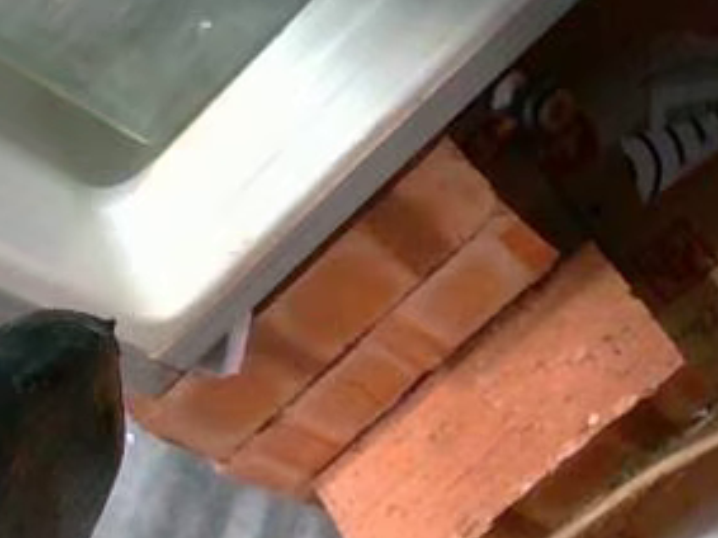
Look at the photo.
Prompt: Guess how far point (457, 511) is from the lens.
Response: Roughly 51.9 centimetres from the viewpoint.

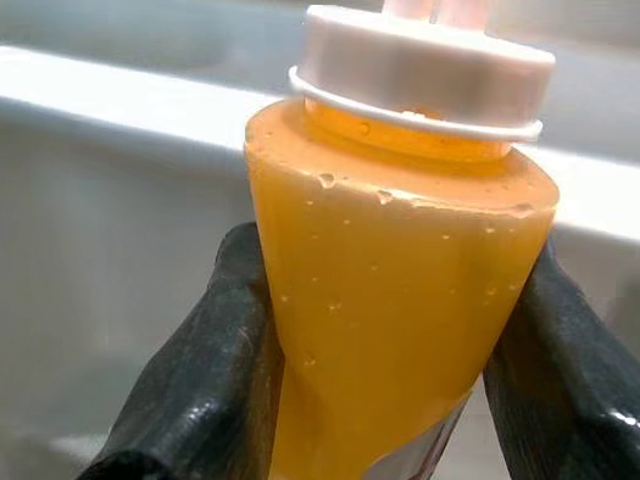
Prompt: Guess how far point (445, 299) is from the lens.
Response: Roughly 6.2 centimetres from the viewpoint.

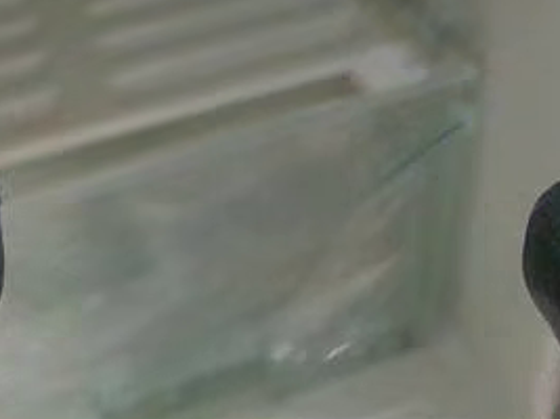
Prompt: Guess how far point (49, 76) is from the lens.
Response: Roughly 40.4 centimetres from the viewpoint.

